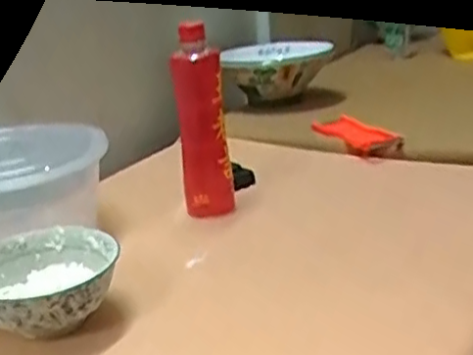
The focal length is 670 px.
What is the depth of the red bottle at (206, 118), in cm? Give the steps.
Endpoints: (189, 21), (211, 216)
Actual size: about 23.6 cm
Size in the image = sqrt((211 - 189)^2 + (216 - 21)^2) = 196 px
Depth = focal length * actual size / size in the image = 670 * 23.6 / 196 = 80.7 cm
